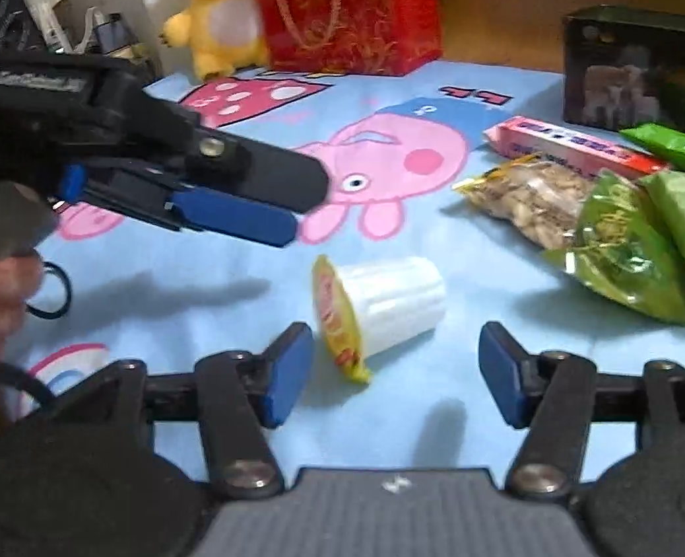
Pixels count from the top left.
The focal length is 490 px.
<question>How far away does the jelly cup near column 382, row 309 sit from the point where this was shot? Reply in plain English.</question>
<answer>The jelly cup near column 382, row 309 sits about 150 millimetres away.</answer>
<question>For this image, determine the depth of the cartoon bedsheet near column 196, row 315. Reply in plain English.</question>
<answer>235 millimetres, roughly.</answer>
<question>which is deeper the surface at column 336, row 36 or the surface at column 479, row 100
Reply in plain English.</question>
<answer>The surface at column 336, row 36 is further.</answer>
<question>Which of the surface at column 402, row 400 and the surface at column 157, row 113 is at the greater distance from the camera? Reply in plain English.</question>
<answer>The farther one is the surface at column 402, row 400.</answer>
